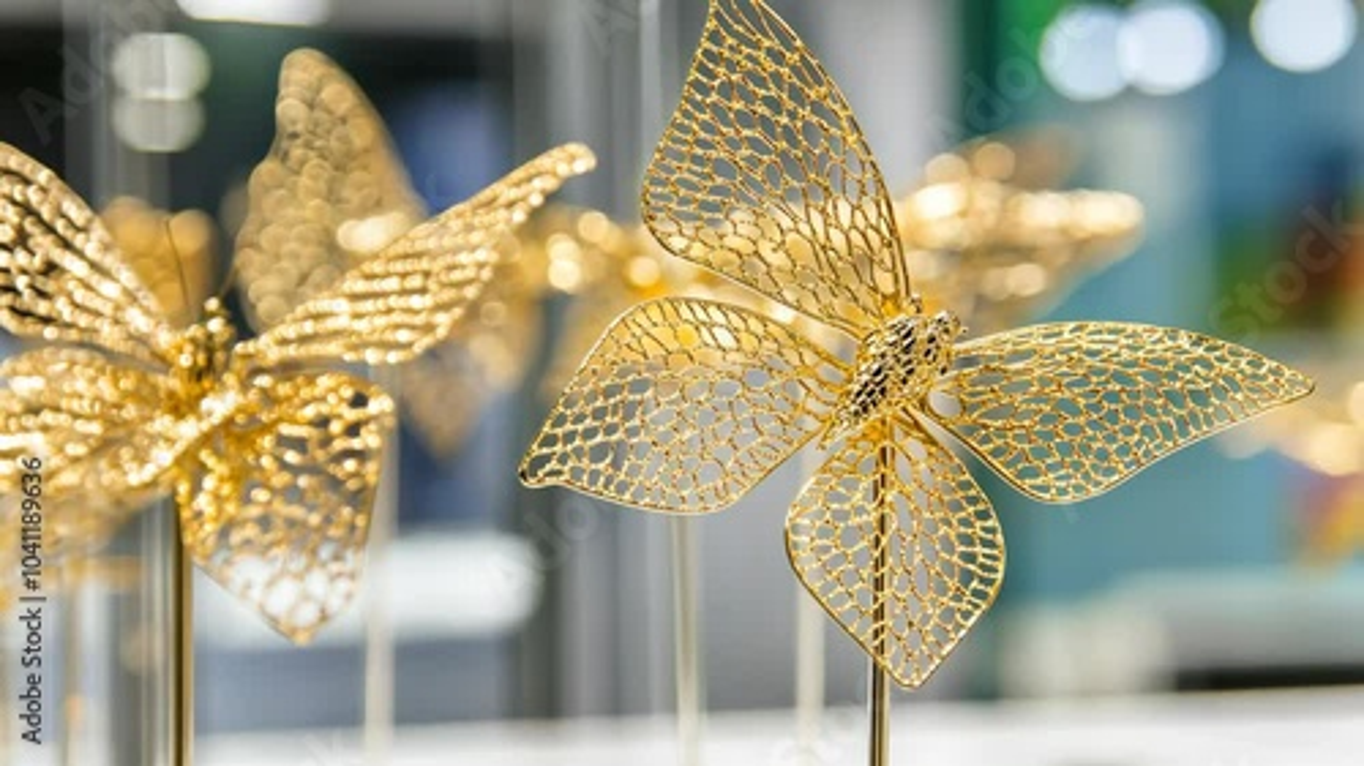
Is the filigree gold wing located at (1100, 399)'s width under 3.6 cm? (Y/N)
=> Y.
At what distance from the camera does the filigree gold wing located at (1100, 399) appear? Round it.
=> 32 cm.
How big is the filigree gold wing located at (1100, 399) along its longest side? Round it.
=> 5 cm.
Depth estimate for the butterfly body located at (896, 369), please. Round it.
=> 31 cm.
